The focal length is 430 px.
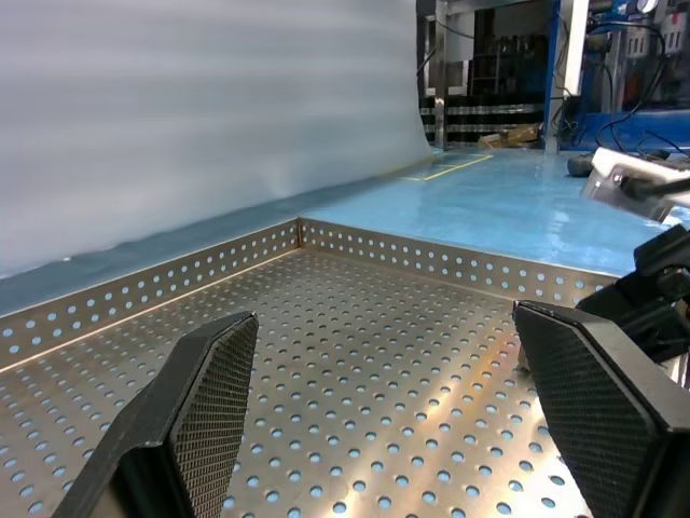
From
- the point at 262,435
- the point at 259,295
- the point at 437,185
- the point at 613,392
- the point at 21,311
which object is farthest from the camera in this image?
the point at 437,185

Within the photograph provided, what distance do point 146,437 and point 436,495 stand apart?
0.180m

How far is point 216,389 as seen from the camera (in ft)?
0.254

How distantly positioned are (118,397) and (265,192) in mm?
564

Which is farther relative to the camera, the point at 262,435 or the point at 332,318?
the point at 332,318

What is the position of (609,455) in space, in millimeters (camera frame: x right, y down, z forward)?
(44, 32, 69)

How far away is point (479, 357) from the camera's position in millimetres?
303

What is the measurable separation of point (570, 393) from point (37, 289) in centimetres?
54.4

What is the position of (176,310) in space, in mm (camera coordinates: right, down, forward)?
(-155, 44, 389)

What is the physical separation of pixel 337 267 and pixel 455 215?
25.3 cm

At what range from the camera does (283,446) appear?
234mm

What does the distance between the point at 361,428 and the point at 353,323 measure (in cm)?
11.9

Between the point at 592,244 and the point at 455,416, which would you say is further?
the point at 592,244

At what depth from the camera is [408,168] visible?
1.097m

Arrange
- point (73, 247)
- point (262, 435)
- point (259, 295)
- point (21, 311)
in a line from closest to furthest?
point (262, 435) < point (21, 311) < point (259, 295) < point (73, 247)

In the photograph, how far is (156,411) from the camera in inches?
2.53

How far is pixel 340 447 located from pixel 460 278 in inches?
9.20

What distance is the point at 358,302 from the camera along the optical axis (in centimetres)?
38.5

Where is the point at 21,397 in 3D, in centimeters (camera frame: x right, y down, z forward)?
(-21.5, 9.0, 27.9)

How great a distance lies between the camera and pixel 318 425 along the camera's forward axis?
24.7cm

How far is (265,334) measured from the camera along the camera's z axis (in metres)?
0.345

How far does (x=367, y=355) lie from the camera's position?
0.307 m

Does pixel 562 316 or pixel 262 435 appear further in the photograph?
pixel 262 435
